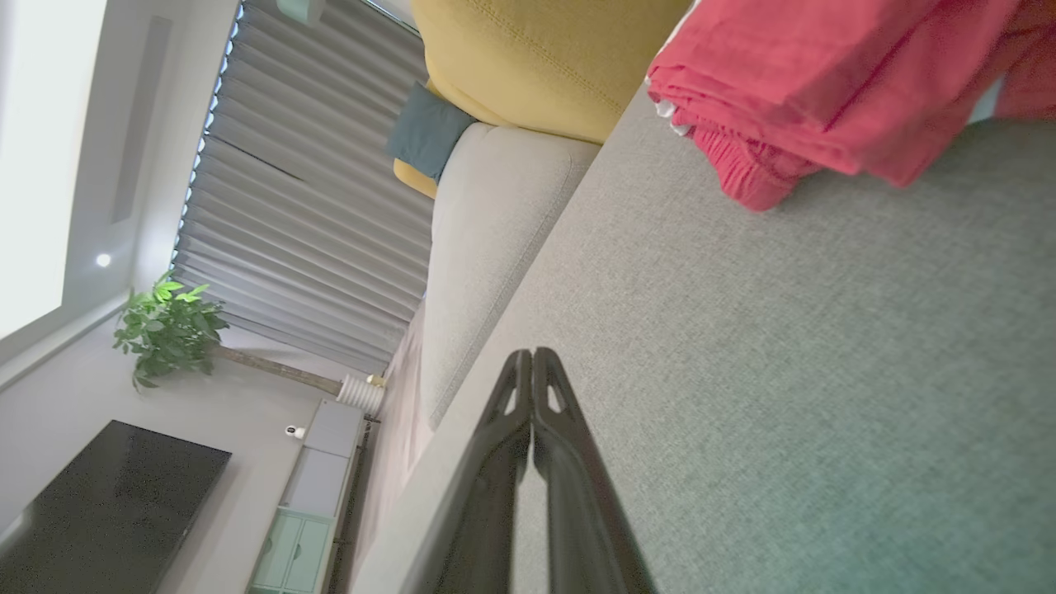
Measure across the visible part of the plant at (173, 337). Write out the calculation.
True size ≈ 65.7 cm
Edge pixels: (149, 292), (191, 370)
Apparent size = sqrt((191 - 149)^2 + (370 - 292)^2) = 89 px
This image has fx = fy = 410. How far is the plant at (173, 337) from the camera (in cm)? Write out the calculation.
Depth = focal length * true size / apparent size = 410 * 65.7 / 89 = 302.7 cm
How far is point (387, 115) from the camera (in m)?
3.27
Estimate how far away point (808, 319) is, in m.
0.14
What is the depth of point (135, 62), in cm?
251.8
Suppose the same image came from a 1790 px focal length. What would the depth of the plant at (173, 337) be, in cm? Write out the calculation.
Depth = focal length * true size / apparent size = 1790 * 65.7 / 89 = 1321.4 cm
